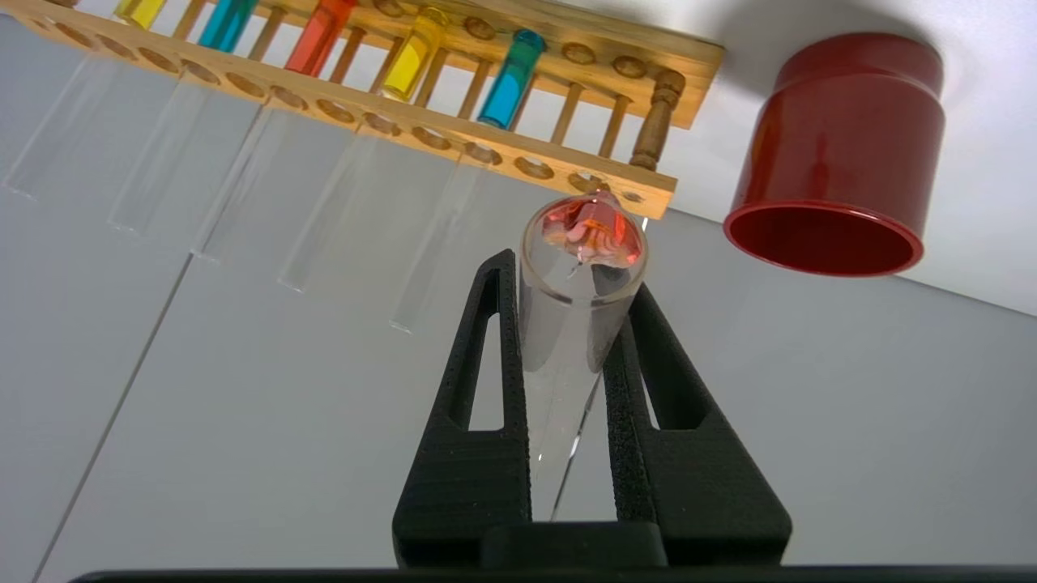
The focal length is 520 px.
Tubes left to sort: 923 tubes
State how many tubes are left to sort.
923 tubes
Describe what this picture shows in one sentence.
A black gripper holds a clear tube near a wooden rack of tubes with yellow, blue and red contents, with a dark red cup to the right.
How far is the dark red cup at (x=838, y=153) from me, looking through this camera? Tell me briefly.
That's 21.3cm.
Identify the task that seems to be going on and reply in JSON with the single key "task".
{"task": "handling a clear tube near a wooden test tube rack"}
